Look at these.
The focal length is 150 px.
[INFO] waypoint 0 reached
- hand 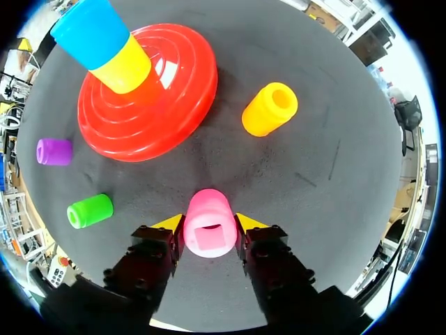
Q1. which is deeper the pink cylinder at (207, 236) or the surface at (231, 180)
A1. the surface at (231, 180)

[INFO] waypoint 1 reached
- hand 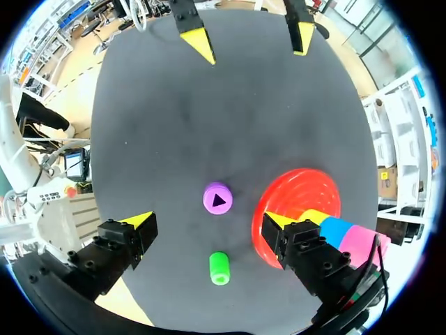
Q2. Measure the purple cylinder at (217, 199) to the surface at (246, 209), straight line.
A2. ~2.7 inches

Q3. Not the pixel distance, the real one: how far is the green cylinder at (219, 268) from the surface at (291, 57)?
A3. ~15.5 inches

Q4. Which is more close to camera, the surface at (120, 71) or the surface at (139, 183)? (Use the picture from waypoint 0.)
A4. the surface at (120, 71)

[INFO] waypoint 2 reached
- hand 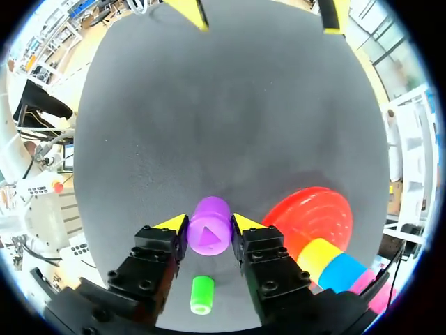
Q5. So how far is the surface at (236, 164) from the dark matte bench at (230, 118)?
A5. ~2.0 inches

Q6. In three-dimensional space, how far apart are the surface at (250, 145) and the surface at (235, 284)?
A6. ~7.0 inches

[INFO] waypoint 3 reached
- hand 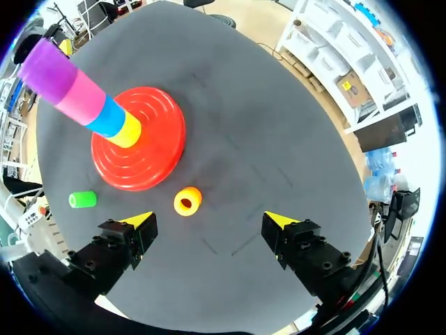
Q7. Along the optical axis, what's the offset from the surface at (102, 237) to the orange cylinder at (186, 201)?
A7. ~4.3 inches

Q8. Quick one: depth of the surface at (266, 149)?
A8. ~8.4 inches

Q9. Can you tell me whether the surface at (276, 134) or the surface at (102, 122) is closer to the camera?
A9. the surface at (102, 122)

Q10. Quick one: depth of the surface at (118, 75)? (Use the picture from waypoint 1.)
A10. ~8.6 inches

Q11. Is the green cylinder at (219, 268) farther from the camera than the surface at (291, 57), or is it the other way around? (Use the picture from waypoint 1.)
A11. the surface at (291, 57)

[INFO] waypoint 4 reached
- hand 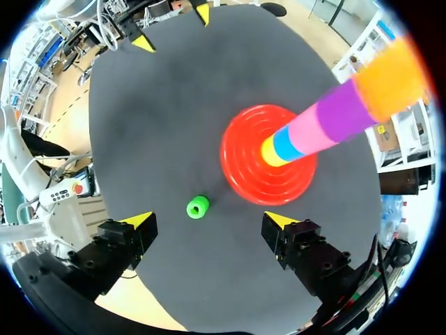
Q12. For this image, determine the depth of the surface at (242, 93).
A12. ~10.0 inches

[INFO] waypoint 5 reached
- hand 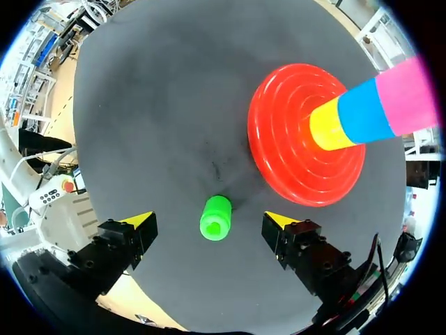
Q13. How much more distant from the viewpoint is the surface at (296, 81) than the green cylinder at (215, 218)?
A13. ~0.8 inches

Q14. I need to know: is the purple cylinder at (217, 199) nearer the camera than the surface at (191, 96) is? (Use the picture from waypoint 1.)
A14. yes

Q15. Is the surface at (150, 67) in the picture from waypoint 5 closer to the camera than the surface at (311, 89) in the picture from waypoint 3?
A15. yes

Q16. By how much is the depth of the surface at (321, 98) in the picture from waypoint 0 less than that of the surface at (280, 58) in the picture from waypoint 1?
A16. 3.6 inches

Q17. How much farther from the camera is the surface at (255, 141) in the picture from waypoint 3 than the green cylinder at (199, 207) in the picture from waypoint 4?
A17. 1.4 inches

